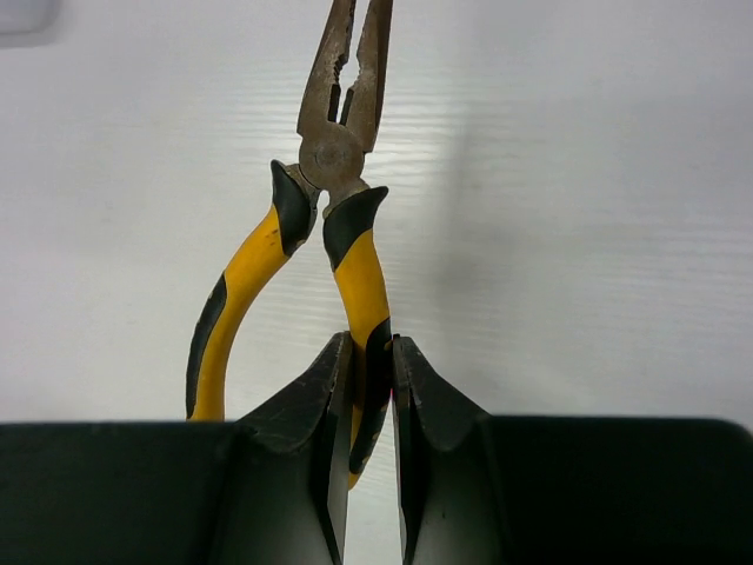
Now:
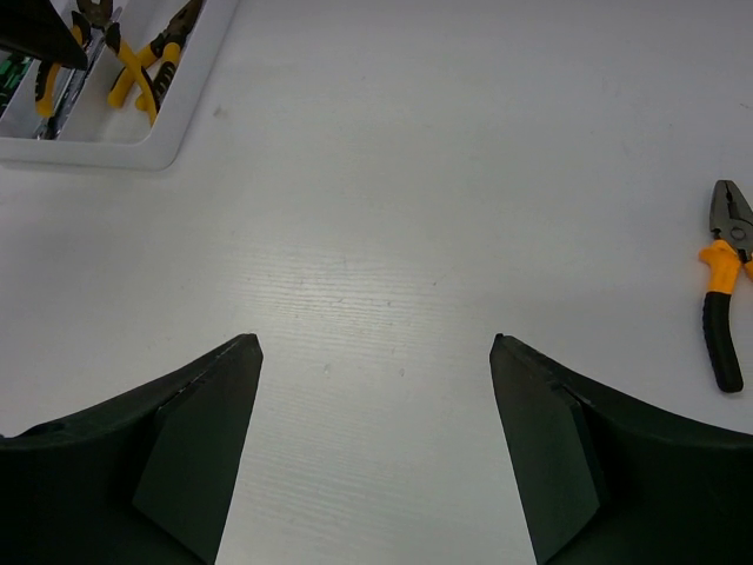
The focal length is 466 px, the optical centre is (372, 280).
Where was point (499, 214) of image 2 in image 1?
[584, 25]
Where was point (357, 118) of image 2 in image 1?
out of view
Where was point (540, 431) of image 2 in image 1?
on the gripper
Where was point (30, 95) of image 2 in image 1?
out of view
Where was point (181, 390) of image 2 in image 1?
on the gripper
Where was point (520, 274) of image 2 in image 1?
[626, 150]
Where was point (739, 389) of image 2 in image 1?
out of view
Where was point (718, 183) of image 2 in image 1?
out of view
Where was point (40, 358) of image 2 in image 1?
out of view
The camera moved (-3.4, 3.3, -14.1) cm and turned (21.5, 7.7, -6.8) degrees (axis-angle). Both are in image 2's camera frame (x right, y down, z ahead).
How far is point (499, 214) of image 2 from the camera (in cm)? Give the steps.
In image 1: (584, 25)
Lens distortion: small
Without the rotation = (584, 25) rotated by (-21.5, -7.7, 6.8) degrees = (509, 246)
Shift in y = 246 − 214 = 32 px
Pixels from centre = 246 − 280 = -34 px
Depth = (focal length × move down − pixels from centre × move ahead) / shift = (466 × 3.3 − (-34) × (-14.1)) / 32 = (1537.8 − 479.4) / 32 = 1058.4 / 32 = 33.1 cm
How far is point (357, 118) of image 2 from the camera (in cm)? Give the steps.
In image 1: out of view, so can't triangulate
Estimated depth ≈ 40.1 cm
